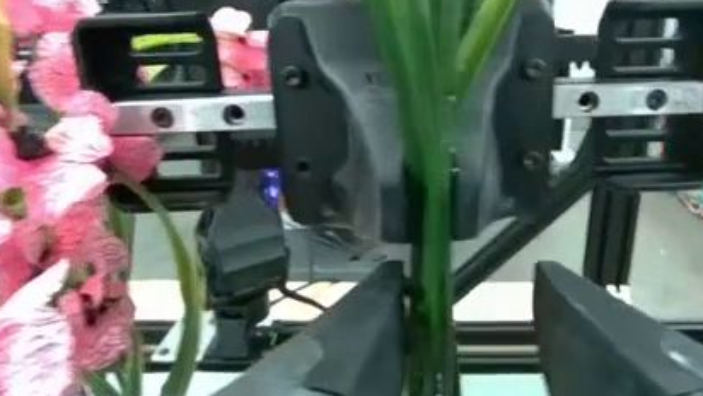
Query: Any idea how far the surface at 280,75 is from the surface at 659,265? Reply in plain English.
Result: It comes to 108.3 inches.
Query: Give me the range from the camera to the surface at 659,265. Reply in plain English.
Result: The surface at 659,265 sits about 96.4 inches away.
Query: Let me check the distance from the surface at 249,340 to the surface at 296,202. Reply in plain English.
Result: They're about 17.2 inches apart.
